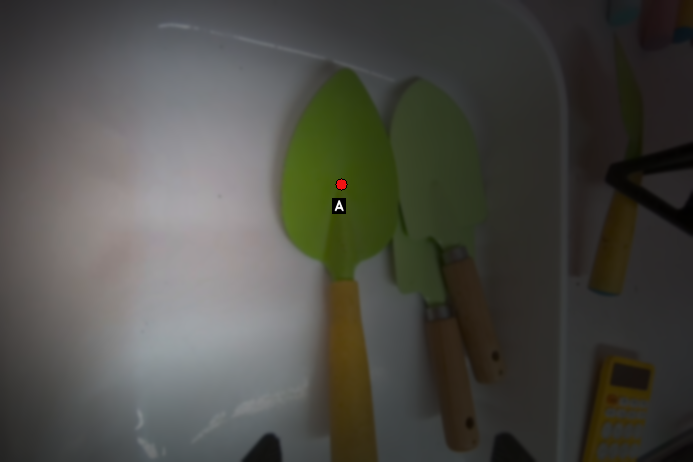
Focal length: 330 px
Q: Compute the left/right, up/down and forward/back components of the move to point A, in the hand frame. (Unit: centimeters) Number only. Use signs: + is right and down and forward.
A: [-2.5, -4.3, 13.1]
